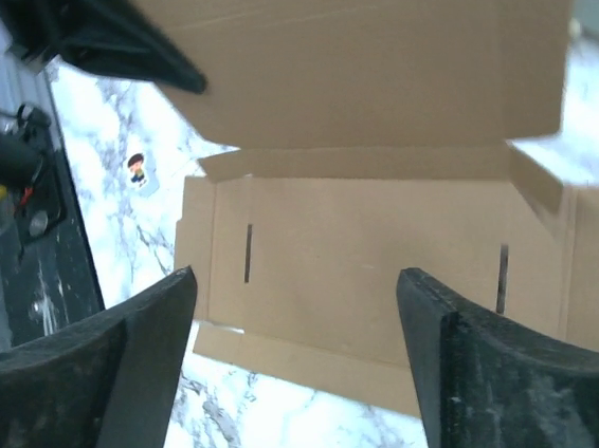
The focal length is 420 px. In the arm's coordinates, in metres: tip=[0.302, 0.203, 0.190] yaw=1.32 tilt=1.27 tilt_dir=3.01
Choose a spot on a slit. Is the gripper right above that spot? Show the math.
Slit: at (505, 247)
Spot straight below the gripper: (394, 328)
Gap right in the image ≈ 0.081 m
Gap up in the image ≈ 0.042 m
Image right, in the arm's axes = (cos(yaw), sin(yaw)) = (cos(1.32), sin(1.32)) = (0.248, 0.969)
Image up, in the arm's axes = (-sin(yaw), cos(yaw)) = (-0.969, 0.248)
Move = gap right * image right + gap up * image up = 0.081 * (0.248, 0.969) + 0.042 * (-0.969, 0.248) = (-0.021, 0.089) m
Target = tip + move = (0.302, 0.203) + (-0.021, 0.089) = (0.281, 0.292) m
Length of the move = sqrt((-0.021)^2 + 0.089^2) = 0.091 m
Lined up (within 0.02 m)? 0.091 >= 0.02, so no
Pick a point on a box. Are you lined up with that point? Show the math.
Box: at (370, 90)
Spot straight below the gripper: (394, 328)
Gap right in the image ≈ 0.022 m, after correcting for the viewing angle (in raw pixels, the point is left of the landing spot)
Gap up in the image ≈ 0.113 m
Image right, in the arm's axes = (cos(yaw), sin(yaw)) = (cos(1.32), sin(1.32)) = (0.248, 0.969)
Image up, in the arm's axes = (-sin(yaw), cos(yaw)) = (-0.969, 0.248)
Move = gap right * image right + gap up * image up = 0.022 * (0.248, 0.969) + 0.113 * (-0.969, 0.248) = (-0.104, 0.049) m
Target = tip + move = (0.302, 0.203) + (-0.104, 0.049) = (0.198, 0.252) m
Length of the move = sqrt((-0.104)^2 + 0.049^2) = 0.115 m
Lined up (within 0.02 m)? 0.115 >= 0.02, so no
